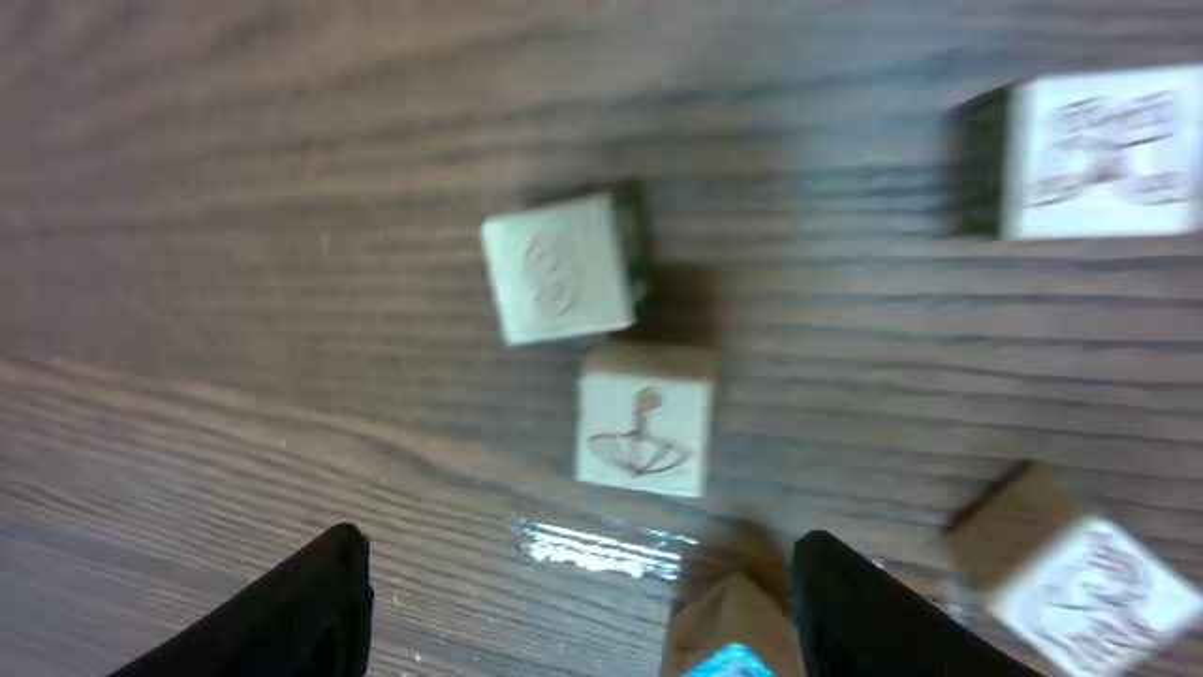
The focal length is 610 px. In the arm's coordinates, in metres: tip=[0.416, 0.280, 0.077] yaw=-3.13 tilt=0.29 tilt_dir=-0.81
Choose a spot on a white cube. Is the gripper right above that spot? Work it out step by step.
White cube: pixel (645, 378)
Where the gripper would land: (641, 437)
Error right in the picture ~ 0.000 m
Error up in the picture ~ 0.014 m
Picture right, in the arm's axes = (cos(yaw), sin(yaw)) = (cos(-3.13), sin(-3.13)) = (-1.000, -0.012)
Picture up, in the arm's axes = (-sin(yaw), cos(yaw)) = (0.012, -1.000)
Move = error right * picture right + error up * picture up = 0.000 * (-1.000, -0.012) + 0.014 * (0.012, -1.000) = (0.000, -0.014) m
Target = tip + move = (0.416, 0.280) + (0.000, -0.014) = (0.416, 0.266) m
Length of the move = sqrt(0.000**2 + (-0.014)**2) = 0.014 m
Lined up (within 0.02 m)? 0.014 < 0.02, so yes
